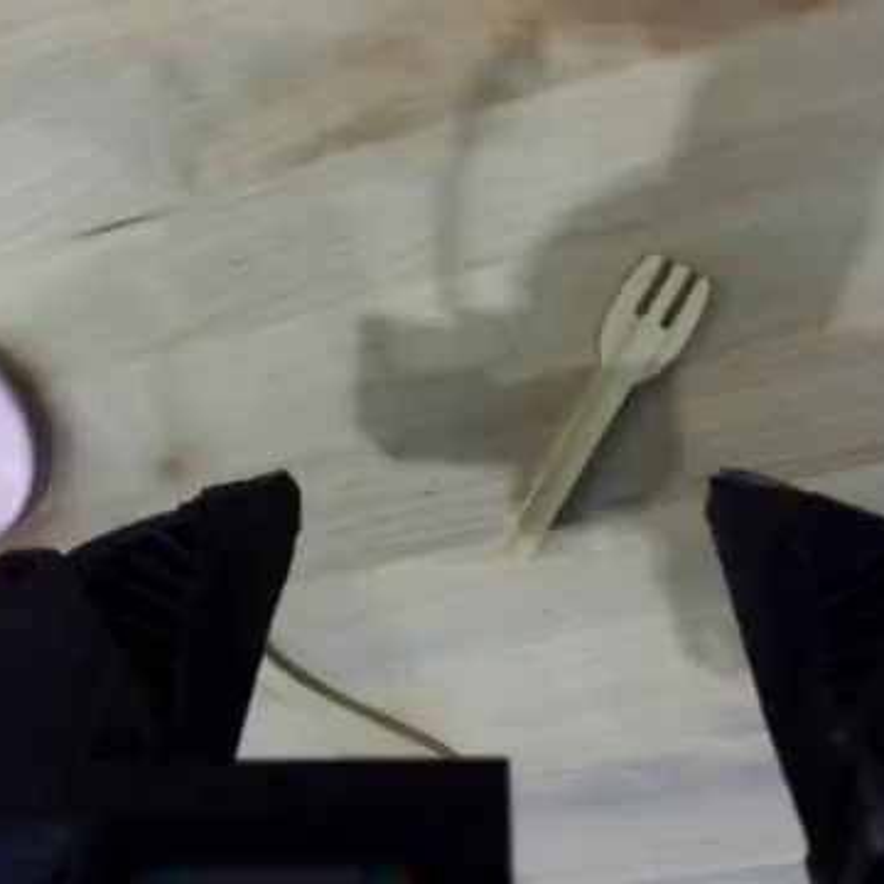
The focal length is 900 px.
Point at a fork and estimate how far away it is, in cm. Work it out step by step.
Location: (661, 303)
Endpoints: (536, 552), (680, 264)
Apparent size = √((680 − 536)² + (552 − 264)²) = 322 px
Actual size ≈ 10.7 cm
Distance from the camera = focal length × actual size / apparent size = 900 × 10.7 / 322 = 29.9 cm
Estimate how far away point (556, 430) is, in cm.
29.7
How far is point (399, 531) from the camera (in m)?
0.315
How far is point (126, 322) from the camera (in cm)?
31.0
